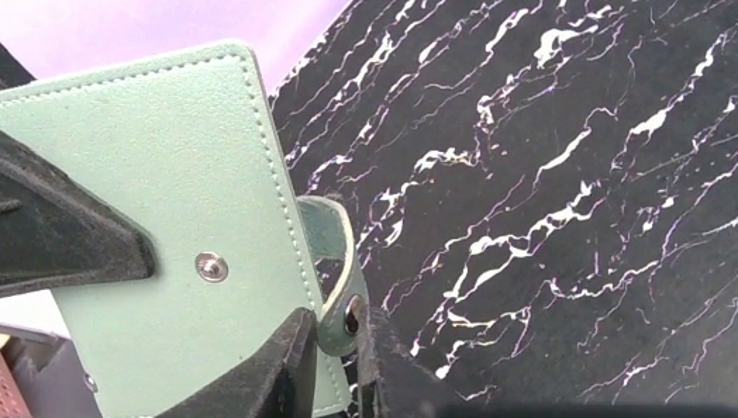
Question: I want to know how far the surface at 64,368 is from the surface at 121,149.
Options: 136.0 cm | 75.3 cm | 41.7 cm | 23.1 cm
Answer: 75.3 cm

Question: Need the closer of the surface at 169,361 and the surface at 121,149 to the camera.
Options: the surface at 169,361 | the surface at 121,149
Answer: the surface at 121,149

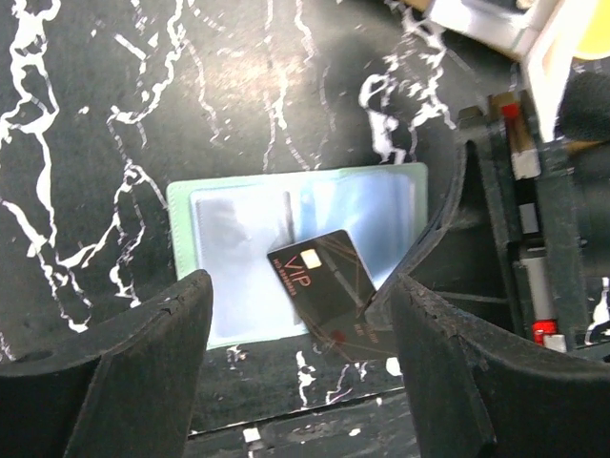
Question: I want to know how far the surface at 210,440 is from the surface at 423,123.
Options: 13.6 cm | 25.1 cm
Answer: 25.1 cm

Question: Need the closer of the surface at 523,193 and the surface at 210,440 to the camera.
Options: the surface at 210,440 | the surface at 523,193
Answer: the surface at 523,193

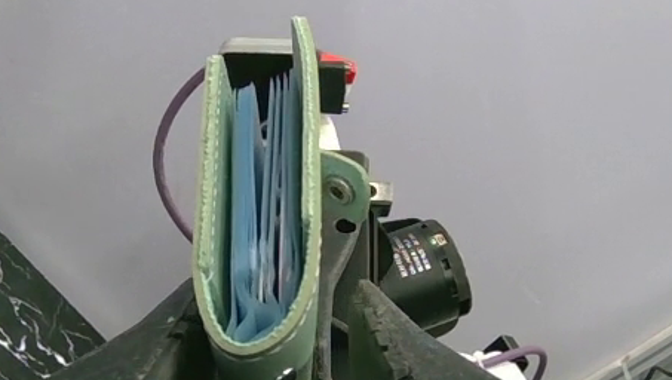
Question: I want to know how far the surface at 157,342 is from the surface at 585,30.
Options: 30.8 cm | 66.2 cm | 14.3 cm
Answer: 66.2 cm

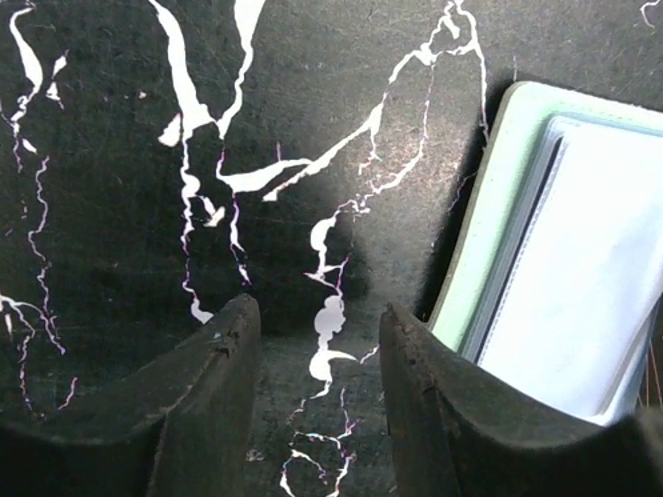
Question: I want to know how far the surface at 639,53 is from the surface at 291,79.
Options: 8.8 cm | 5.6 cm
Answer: 8.8 cm

